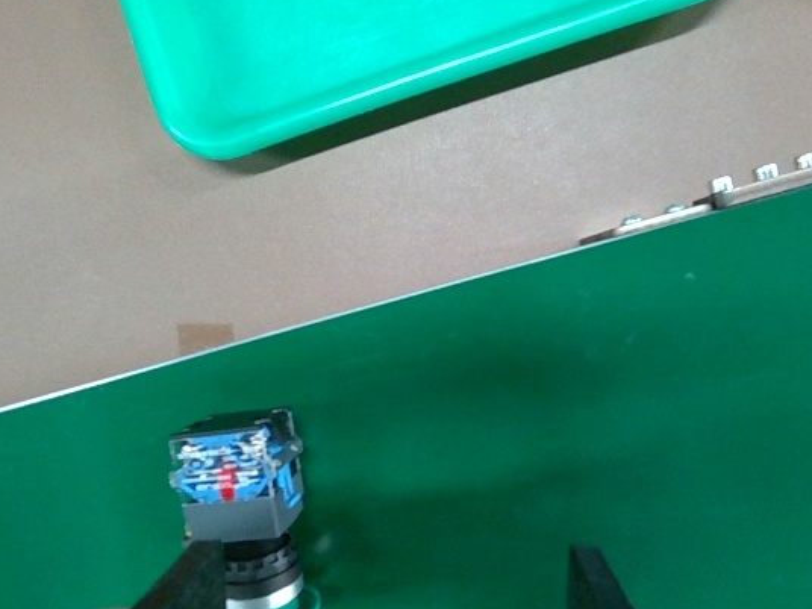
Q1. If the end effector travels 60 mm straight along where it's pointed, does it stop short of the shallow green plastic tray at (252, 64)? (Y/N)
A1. Y

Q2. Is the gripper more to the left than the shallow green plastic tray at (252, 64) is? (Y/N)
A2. N

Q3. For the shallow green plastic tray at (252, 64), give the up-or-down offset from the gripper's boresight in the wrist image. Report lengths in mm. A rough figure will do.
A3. 176 up

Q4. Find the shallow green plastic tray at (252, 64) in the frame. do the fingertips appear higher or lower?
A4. lower

